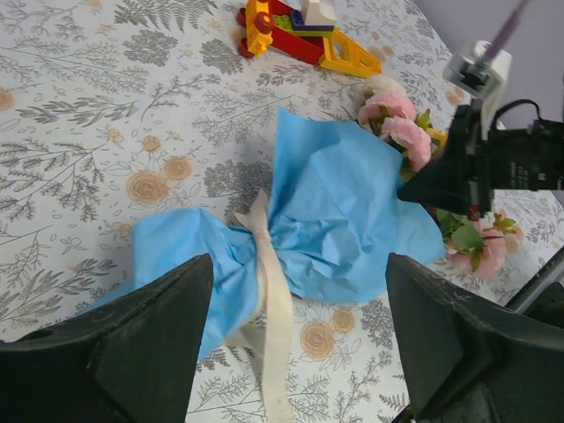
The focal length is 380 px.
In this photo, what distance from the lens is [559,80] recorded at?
2.244ft

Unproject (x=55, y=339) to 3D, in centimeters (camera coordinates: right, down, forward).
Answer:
(-3.9, 2.2, 6.7)

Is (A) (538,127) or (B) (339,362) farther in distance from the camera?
(B) (339,362)

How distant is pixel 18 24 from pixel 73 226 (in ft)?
0.795

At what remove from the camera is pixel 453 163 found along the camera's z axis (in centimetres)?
35.2

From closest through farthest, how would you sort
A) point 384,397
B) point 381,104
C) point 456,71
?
point 456,71, point 384,397, point 381,104

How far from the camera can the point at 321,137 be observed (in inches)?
15.91

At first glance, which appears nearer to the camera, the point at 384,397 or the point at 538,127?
the point at 538,127

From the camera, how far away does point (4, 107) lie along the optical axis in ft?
1.239

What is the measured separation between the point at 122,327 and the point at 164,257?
22.8 cm

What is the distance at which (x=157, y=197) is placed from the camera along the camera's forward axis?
15.67 inches

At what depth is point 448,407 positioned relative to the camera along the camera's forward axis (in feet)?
0.274

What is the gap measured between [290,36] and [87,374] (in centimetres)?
55.7

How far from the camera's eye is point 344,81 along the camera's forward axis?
1.995 ft

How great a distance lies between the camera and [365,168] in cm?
39.3

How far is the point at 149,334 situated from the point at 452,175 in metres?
0.346

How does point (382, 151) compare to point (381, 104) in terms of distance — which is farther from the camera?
point (381, 104)

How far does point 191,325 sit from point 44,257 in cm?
27.6

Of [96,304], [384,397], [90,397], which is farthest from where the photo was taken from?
[384,397]

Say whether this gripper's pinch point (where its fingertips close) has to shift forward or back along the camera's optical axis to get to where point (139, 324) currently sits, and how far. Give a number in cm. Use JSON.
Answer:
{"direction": "back", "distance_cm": 6.5}

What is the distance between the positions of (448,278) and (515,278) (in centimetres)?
14.9

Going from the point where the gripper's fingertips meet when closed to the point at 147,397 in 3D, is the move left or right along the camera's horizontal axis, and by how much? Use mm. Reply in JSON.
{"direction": "left", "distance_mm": 38}

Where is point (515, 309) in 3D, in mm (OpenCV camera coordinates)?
(348, 146, 537)

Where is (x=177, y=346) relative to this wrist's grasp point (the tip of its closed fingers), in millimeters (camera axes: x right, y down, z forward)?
(-36, 17, -42)

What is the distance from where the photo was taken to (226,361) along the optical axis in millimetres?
354

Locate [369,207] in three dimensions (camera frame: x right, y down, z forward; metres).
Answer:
(0.092, -0.004, 0.391)

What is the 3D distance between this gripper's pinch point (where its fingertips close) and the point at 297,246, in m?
0.221
